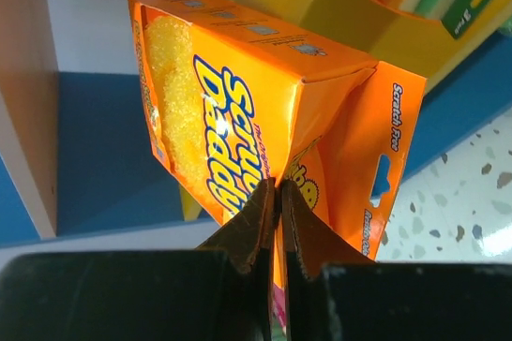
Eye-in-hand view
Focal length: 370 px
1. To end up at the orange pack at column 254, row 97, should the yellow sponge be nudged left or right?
Right.
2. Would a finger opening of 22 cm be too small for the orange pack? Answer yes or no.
No.
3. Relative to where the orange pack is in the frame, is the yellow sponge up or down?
Up.
